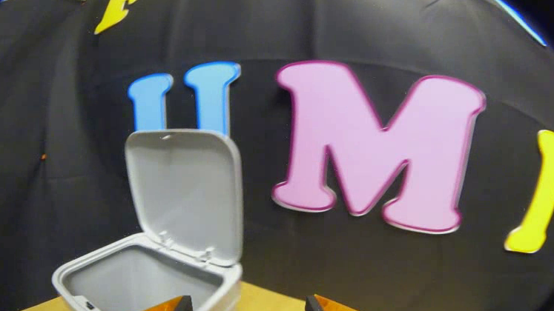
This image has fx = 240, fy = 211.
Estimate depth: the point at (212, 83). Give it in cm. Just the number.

45

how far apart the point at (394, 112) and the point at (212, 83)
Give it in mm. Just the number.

342

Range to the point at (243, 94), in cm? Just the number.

44

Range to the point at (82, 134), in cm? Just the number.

50

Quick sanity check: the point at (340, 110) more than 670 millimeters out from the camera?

no

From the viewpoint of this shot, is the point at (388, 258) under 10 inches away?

no

